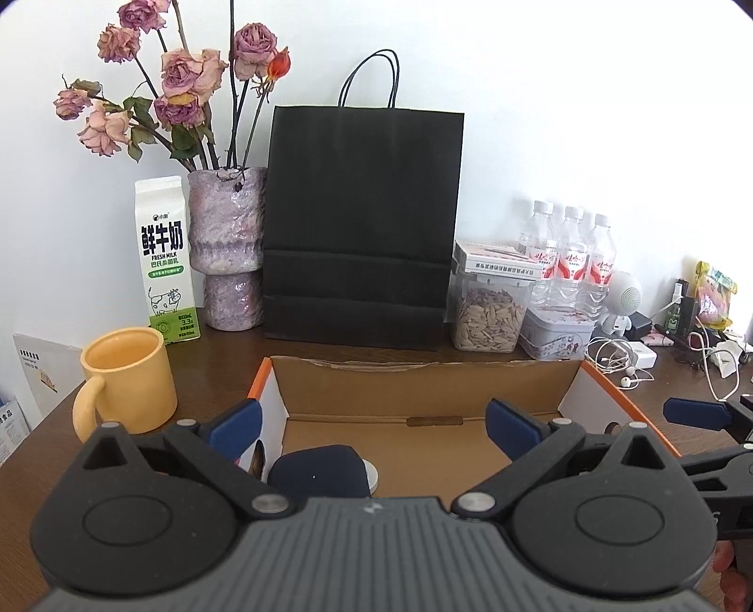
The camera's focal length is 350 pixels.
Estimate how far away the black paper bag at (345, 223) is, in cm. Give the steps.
Actual span ≈ 24.8 cm
Edges: (265, 218), (453, 232)
Span in pixels = √((453 - 265)² + (232 - 218)²) = 189 px
Depth = focal length · actual span / span in pixels = 350 · 24.8 / 189 = 45.9 cm
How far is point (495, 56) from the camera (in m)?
0.436
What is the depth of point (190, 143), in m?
0.394
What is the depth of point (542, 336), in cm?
46.8
